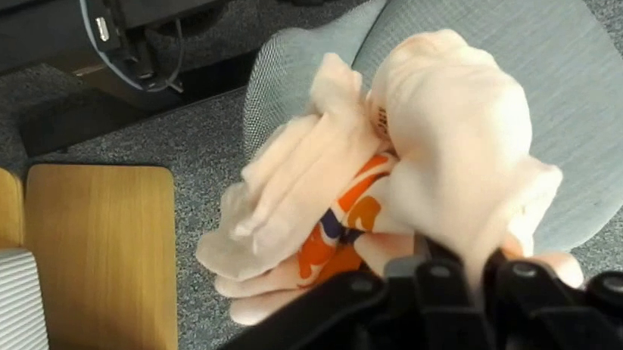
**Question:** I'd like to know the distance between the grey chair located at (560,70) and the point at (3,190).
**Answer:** 0.720 m

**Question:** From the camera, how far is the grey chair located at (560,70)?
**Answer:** 0.782 m

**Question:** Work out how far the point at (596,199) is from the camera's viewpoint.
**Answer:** 0.784 m

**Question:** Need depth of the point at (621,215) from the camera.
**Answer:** 1.263 m

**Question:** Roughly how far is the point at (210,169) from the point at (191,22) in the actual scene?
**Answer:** 0.333 m

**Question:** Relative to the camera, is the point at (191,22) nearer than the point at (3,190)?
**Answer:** no

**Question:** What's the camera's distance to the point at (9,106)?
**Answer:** 1.255 m

